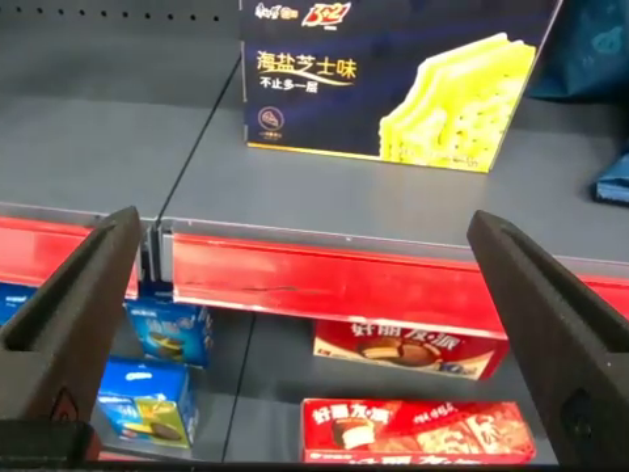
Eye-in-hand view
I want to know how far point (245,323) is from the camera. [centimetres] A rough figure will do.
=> The depth is 66 centimetres.
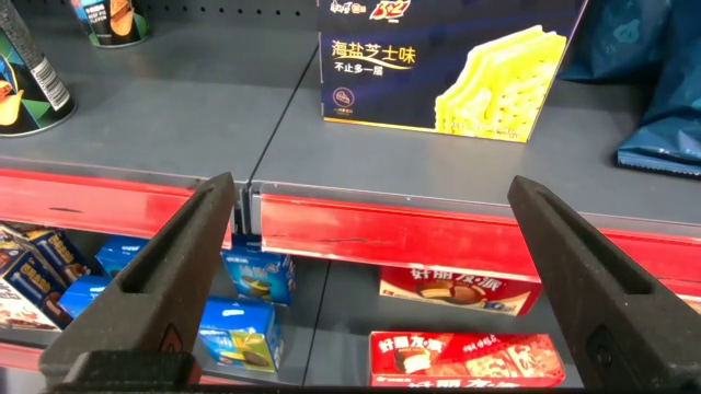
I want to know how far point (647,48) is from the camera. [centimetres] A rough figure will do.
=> The depth is 30 centimetres.
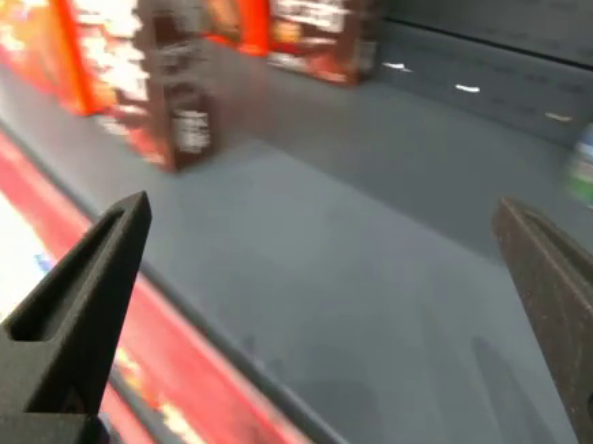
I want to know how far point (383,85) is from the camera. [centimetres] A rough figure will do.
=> The depth is 45 centimetres.
